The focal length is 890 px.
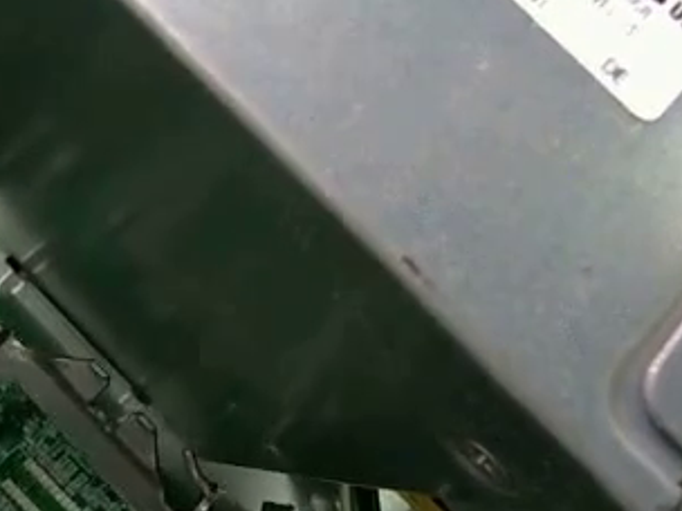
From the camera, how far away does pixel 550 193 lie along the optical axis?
5.7 cm

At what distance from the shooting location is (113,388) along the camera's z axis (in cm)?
18.7

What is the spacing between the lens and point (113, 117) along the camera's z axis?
0.228ft

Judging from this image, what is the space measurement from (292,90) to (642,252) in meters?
0.024

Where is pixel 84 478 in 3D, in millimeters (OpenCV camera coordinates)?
(-53, 46, 179)

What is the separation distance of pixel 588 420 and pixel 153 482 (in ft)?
0.472

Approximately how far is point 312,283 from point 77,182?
0.137 ft

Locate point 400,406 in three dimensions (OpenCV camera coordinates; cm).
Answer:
(0.4, 1.2, 7.1)

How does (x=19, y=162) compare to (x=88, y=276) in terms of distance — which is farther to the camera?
(x=88, y=276)

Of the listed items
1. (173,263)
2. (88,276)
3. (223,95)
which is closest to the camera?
(223,95)

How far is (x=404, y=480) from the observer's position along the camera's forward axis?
0.287 feet

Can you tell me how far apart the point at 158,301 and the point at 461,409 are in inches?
2.23

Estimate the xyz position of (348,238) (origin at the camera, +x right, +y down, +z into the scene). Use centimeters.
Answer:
(0.0, -0.1, 5.5)

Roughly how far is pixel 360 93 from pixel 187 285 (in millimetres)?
44

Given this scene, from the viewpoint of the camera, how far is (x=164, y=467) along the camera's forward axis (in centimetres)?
18.7

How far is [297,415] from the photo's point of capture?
100 mm

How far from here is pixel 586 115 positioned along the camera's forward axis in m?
0.059

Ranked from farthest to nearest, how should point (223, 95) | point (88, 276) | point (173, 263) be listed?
point (88, 276) > point (173, 263) > point (223, 95)

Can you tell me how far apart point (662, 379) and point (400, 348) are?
16 millimetres

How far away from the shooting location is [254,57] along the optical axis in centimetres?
5.3

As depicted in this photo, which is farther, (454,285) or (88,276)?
(88,276)

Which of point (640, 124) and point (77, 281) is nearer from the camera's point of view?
point (640, 124)

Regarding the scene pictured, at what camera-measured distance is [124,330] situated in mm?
148
